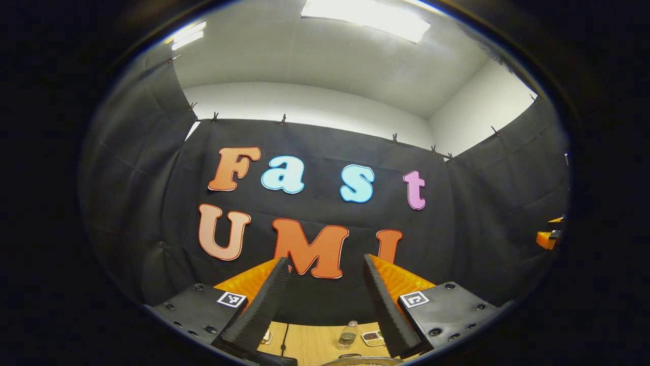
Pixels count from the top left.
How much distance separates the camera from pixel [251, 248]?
About 634 millimeters
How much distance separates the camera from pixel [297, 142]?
About 899 millimeters
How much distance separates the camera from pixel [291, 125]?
About 940 millimeters
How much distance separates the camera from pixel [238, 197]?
About 719 millimeters
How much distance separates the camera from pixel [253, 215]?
About 697 millimeters
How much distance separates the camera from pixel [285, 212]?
About 727 millimeters
